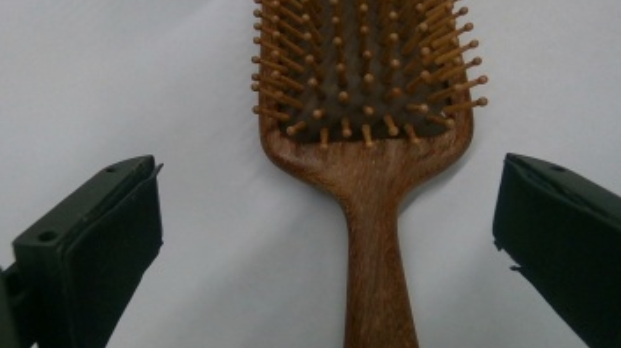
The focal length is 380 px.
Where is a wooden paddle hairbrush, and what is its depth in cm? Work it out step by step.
Position in the image: (361, 83)
Edges: (264, 149), (463, 149)
Apparent size = 463 − 264 = 199 px
True size ≈ 7.3 cm
Distance = focal length × true size / apparent size = 380 × 7.3 / 199 = 13.9 cm
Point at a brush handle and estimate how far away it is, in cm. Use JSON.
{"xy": [379, 326], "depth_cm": 11.8}
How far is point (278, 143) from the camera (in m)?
0.146
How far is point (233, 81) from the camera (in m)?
0.177
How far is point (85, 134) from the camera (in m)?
0.175
